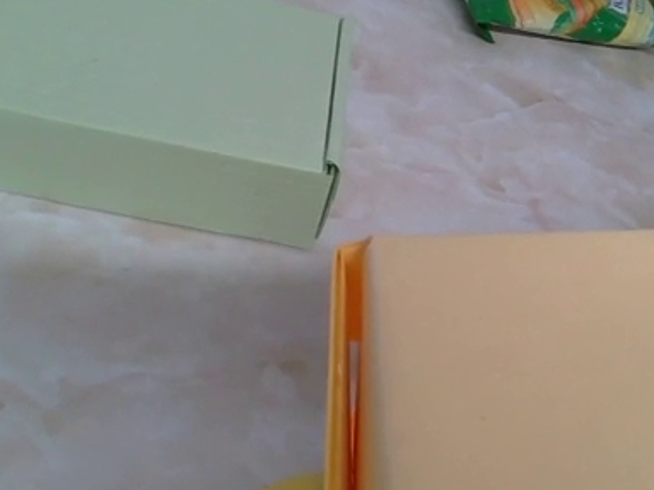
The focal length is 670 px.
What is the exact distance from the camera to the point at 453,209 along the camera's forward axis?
0.301 metres

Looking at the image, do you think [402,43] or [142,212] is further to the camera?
[402,43]

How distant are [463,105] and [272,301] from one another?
17.0 cm

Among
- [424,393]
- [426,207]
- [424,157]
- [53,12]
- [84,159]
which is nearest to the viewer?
[424,393]

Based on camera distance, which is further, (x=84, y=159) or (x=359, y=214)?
(x=359, y=214)

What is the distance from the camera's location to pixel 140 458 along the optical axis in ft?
0.657

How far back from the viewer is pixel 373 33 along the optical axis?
1.246 feet

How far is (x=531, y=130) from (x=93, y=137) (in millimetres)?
225

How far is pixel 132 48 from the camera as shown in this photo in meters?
0.258

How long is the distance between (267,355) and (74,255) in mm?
78

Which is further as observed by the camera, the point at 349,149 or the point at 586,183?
the point at 586,183

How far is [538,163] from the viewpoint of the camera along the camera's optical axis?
0.337 metres

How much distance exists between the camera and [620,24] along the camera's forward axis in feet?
1.360

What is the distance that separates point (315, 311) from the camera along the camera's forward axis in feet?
0.815

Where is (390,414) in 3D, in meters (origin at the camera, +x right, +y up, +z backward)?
(0.006, -0.015, -0.059)

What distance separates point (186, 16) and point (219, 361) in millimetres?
143

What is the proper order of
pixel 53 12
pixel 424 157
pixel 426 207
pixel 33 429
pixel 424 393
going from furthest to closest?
1. pixel 424 157
2. pixel 426 207
3. pixel 53 12
4. pixel 33 429
5. pixel 424 393

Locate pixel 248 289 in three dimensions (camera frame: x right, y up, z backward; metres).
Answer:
(-0.029, -0.016, -0.248)

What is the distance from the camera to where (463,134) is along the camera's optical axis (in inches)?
13.31

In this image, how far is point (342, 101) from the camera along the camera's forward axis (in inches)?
10.43

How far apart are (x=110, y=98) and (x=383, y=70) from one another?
0.165 metres

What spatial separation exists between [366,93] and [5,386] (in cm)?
21.6

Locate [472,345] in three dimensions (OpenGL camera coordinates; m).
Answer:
(0.014, -0.010, -0.064)
